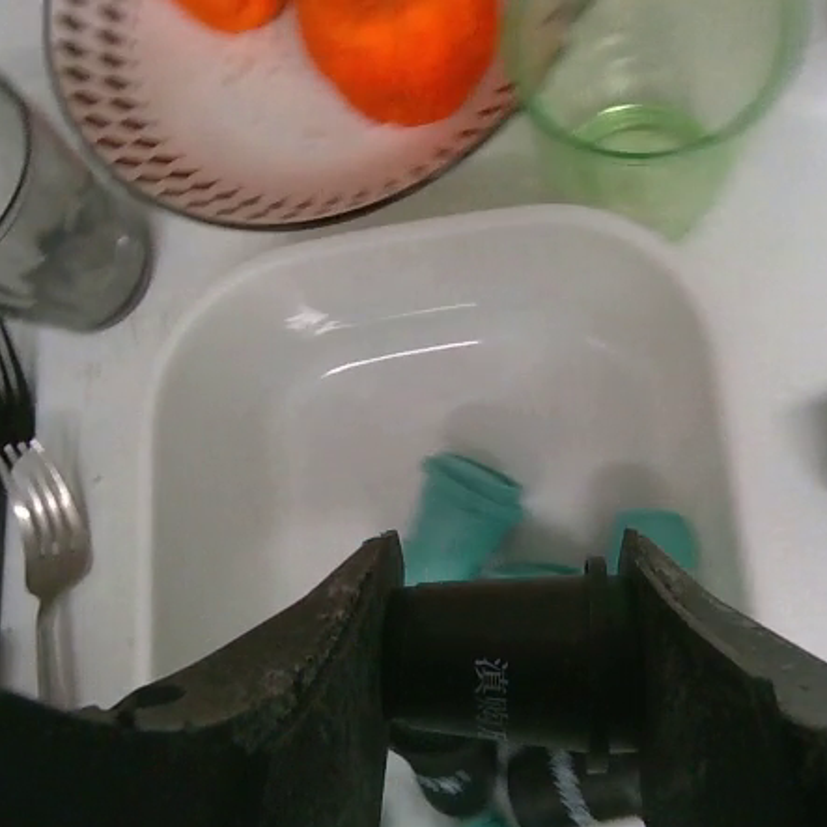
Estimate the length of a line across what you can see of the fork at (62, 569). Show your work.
True span: about 2.6 cm
Opposite edges: (24, 578), (90, 564)
Span in the image = sqrt((90 - 24)^2 + (578 - 564)^2) = 67 px
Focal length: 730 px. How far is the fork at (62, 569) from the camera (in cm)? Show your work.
Depth = focal length * true span / span in the image = 730 * 2.6 / 67 = 28.3 cm
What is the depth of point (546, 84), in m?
0.22
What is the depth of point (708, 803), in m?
0.08
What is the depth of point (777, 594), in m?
0.23
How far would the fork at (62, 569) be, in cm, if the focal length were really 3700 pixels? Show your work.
Depth = focal length * true span / span in the image = 3700 * 2.6 / 67 = 143.6 cm
